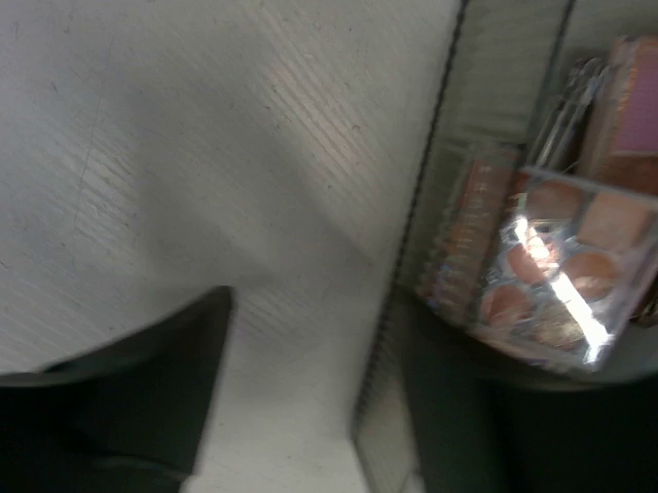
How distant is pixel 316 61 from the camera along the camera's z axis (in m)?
0.129

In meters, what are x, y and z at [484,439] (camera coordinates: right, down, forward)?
(0.025, 0.030, 0.064)

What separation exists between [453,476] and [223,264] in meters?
0.101

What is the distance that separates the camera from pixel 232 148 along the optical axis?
0.133m

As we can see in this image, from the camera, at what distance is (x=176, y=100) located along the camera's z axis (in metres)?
0.123

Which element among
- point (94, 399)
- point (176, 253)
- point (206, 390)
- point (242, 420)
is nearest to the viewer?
point (94, 399)

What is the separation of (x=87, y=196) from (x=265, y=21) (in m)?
0.079

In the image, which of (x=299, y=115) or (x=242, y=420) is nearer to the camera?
(x=299, y=115)

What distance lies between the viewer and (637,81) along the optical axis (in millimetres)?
126

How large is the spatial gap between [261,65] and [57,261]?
0.307 feet

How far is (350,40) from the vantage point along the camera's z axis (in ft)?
0.423

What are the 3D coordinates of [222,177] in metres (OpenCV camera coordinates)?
(-0.036, -0.026, 0.136)

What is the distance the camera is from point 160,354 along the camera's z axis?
87mm

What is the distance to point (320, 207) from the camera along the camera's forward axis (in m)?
0.148

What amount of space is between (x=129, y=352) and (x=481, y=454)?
0.071 metres

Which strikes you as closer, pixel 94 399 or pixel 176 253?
pixel 94 399

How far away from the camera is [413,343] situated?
116 mm
